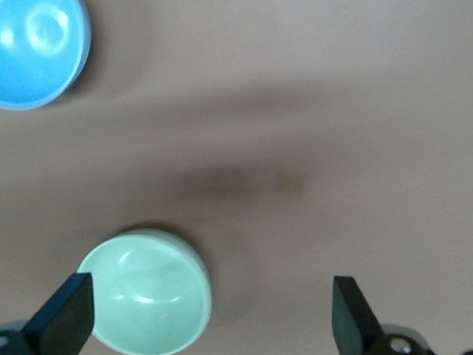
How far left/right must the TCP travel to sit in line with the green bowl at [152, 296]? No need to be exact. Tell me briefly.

8 centimeters left or so.

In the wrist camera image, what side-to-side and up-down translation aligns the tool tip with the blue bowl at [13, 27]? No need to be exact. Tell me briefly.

Slide 21 centimeters left and 14 centimeters up.

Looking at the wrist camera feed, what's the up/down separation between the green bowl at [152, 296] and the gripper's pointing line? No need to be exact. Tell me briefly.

Around 14 centimeters down, I think.

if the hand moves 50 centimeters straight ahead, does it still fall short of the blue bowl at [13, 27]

No

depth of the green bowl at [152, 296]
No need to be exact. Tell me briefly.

Around 43 centimeters.

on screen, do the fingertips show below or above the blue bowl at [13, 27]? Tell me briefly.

The fingertips appear below the blue bowl at [13, 27] in the image.

